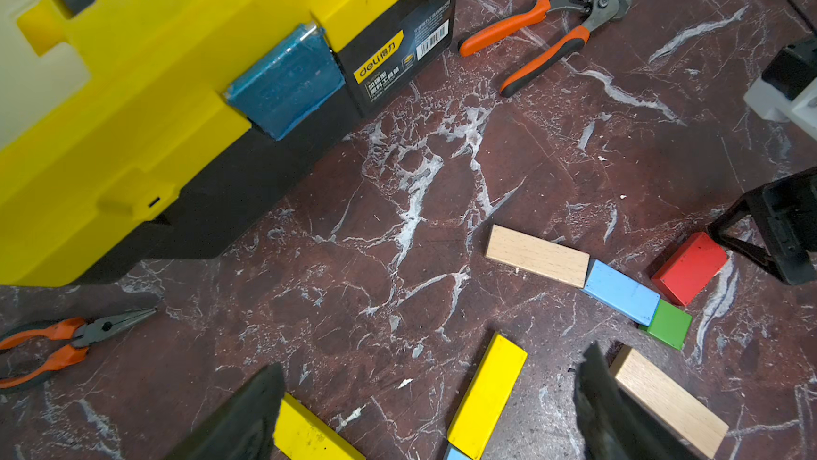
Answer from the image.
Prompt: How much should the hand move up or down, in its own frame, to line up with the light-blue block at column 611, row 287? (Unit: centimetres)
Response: Down 10.7 cm

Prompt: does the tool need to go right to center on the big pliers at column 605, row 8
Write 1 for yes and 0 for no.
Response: 1

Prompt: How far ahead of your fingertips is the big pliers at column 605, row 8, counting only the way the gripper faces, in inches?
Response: 12.9 in

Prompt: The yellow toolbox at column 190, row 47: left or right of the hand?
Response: Left

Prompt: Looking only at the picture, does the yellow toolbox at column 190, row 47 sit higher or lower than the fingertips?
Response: Higher

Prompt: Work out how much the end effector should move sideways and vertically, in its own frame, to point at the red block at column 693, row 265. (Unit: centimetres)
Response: Right 23.8 cm / down 9.1 cm

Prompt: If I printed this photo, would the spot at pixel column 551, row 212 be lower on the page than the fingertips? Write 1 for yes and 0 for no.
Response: 0

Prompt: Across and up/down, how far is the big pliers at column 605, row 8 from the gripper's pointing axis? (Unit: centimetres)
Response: Right 19.2 cm / up 10.3 cm

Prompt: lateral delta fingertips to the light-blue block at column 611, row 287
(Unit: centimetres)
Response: Right 16.4 cm

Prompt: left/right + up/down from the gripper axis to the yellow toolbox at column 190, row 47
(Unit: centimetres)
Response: Left 11.6 cm / up 7.9 cm

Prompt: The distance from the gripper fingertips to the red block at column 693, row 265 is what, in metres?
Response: 0.303 m

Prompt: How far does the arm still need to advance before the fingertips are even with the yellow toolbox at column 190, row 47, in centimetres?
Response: 10.7 cm

